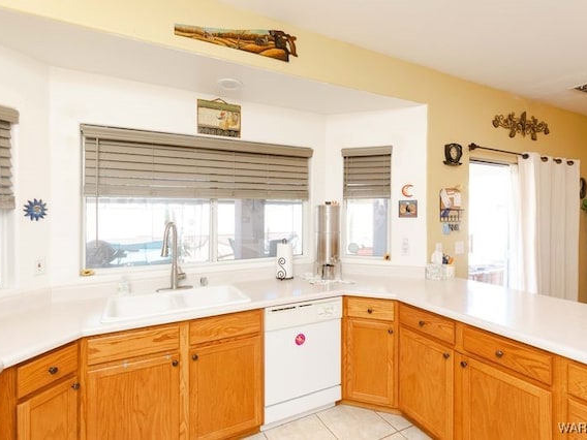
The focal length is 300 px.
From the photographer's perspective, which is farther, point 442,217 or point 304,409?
point 442,217

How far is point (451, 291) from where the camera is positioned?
6.98ft

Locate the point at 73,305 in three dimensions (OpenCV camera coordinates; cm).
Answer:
(-131, 51, 177)

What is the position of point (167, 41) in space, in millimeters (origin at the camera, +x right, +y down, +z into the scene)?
(-678, -960, 1615)

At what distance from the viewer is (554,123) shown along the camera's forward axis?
130 inches

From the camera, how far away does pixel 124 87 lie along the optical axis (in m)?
1.98

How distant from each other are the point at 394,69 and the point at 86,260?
2.60 metres

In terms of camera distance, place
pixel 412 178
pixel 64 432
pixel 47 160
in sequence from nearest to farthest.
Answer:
1. pixel 64 432
2. pixel 47 160
3. pixel 412 178

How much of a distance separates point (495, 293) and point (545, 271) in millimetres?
1679

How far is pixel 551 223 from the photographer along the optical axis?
3221mm

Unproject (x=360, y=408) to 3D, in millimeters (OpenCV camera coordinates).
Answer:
(477, 1357, 2200)

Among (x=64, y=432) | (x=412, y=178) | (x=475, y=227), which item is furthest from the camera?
(x=475, y=227)

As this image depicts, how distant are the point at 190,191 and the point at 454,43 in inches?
84.4

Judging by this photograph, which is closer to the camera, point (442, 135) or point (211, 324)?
point (211, 324)

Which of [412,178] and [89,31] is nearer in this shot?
[89,31]

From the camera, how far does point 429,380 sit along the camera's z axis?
188 cm

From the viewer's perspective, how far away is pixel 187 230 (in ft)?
7.58

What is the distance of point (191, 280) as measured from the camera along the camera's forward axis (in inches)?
87.8

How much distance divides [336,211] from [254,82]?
1189 mm

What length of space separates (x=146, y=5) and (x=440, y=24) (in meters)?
1.74

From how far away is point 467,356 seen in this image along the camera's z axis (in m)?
1.67

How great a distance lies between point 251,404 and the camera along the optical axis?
1.86 meters

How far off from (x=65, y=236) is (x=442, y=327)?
236 centimetres
